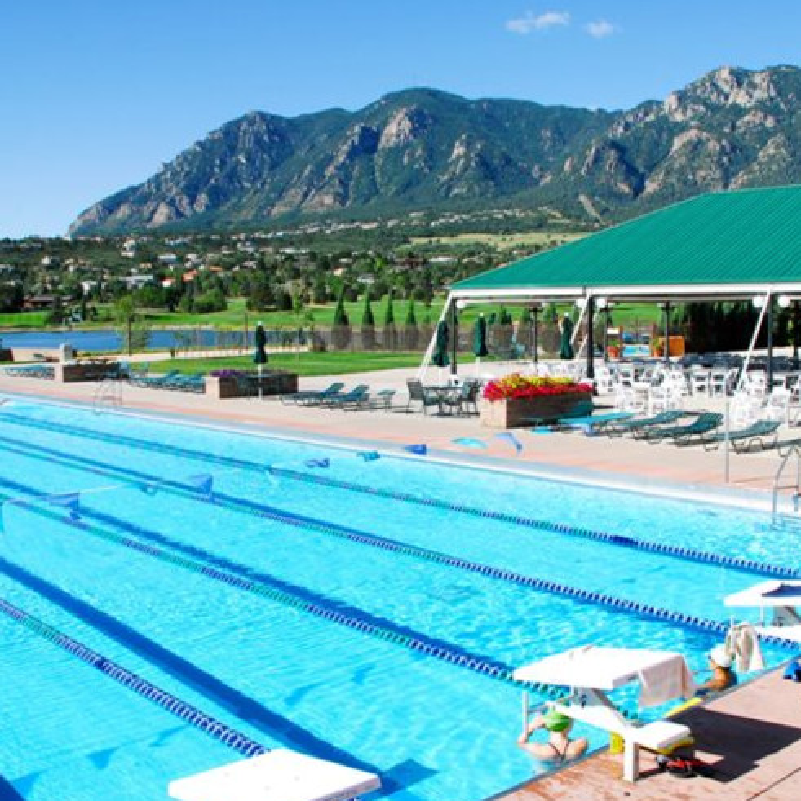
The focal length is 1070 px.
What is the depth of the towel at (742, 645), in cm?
736.7
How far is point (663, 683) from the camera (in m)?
6.03
